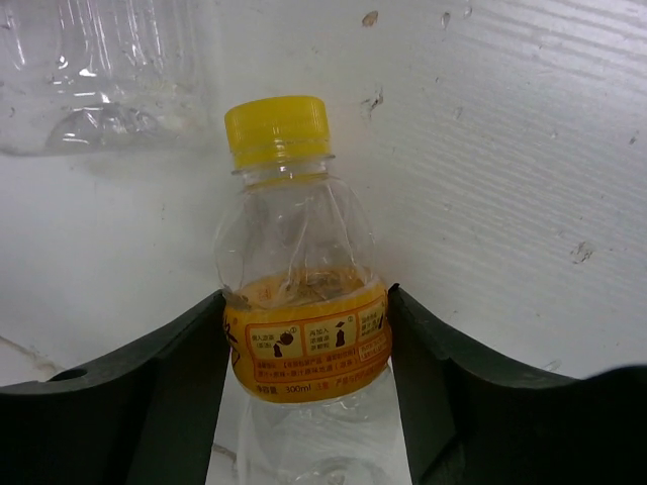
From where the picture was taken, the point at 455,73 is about 131 millimetres away.
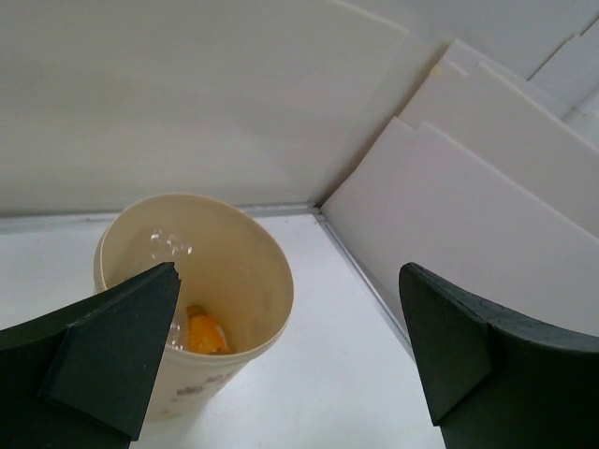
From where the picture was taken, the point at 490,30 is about 931 millimetres away.
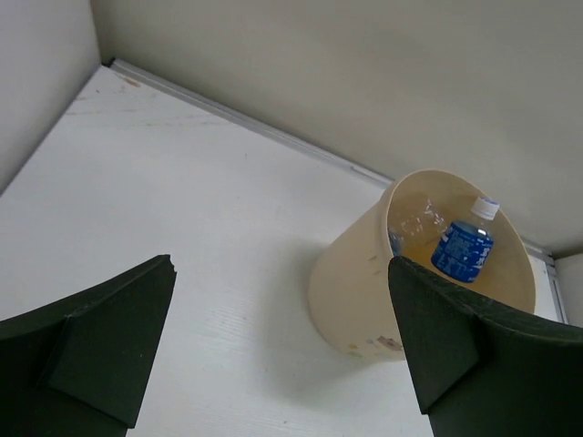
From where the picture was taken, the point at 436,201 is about 517 millimetres away.
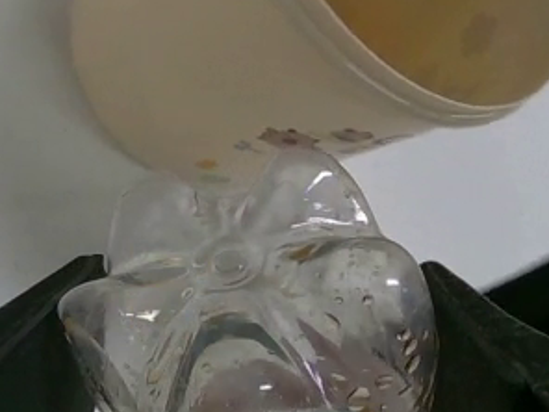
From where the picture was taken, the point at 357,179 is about 608 millimetres away.
